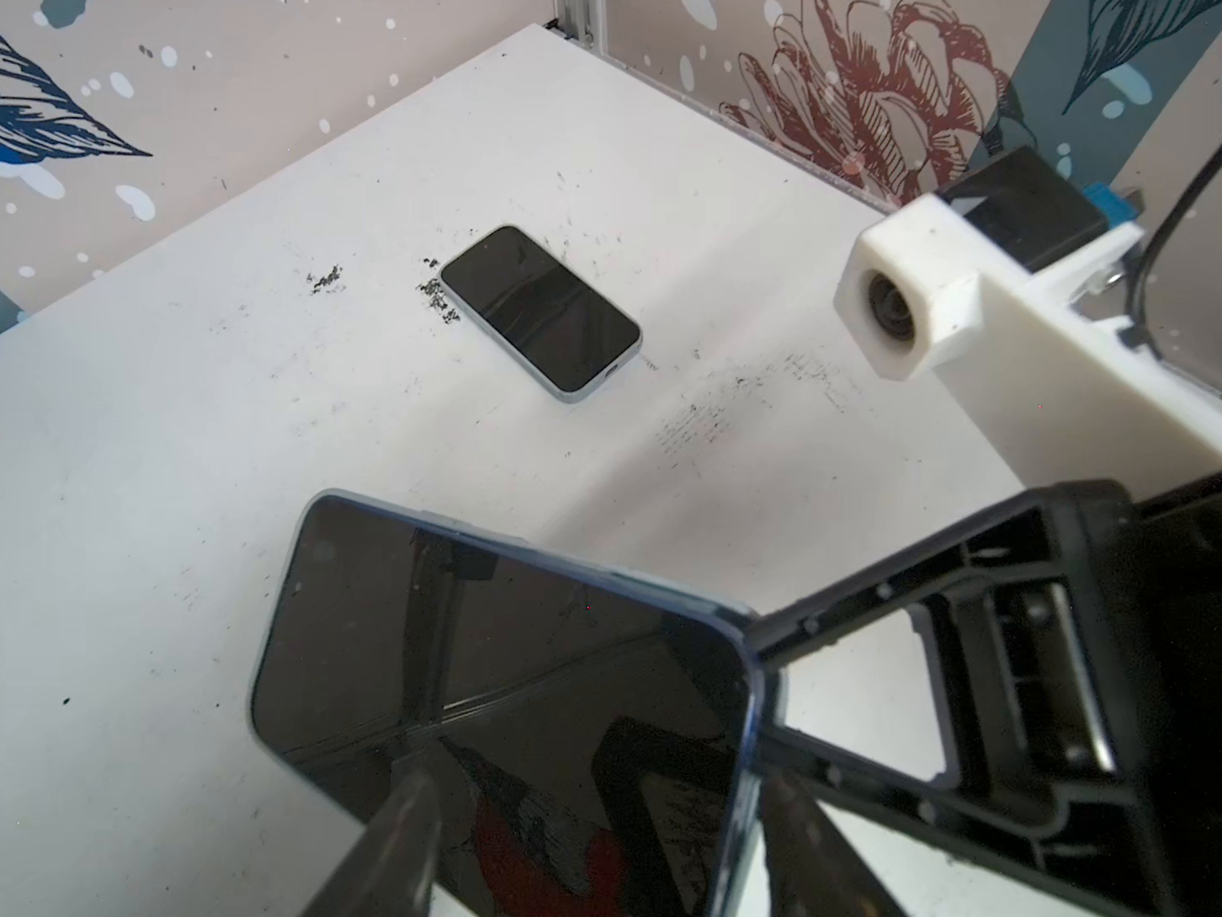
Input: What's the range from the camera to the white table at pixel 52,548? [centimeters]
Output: 34.0 cm
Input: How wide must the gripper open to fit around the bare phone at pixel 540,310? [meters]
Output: 0.073 m
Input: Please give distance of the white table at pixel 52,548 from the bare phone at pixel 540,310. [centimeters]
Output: 32.8 cm
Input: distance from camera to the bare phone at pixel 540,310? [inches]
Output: 15.4 in
